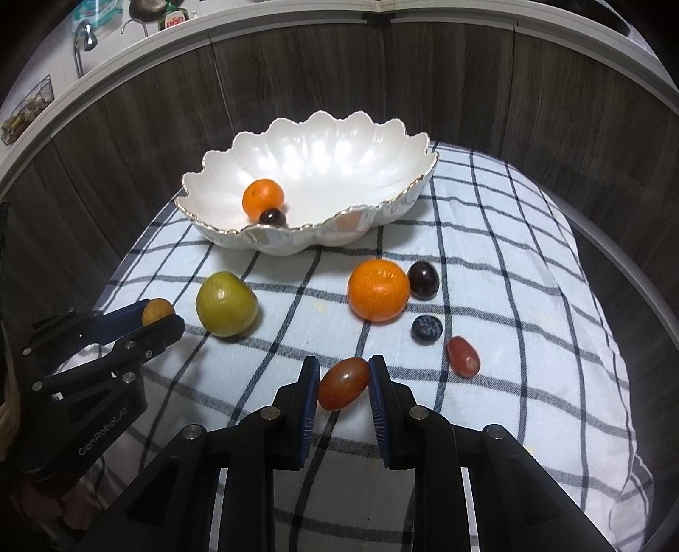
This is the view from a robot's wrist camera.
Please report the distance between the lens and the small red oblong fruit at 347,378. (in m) approx. 0.108 metres
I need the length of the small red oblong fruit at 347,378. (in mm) approx. 29 millimetres
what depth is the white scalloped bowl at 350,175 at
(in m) approx. 0.316 metres
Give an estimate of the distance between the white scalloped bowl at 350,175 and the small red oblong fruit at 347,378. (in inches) approx. 11.1 inches
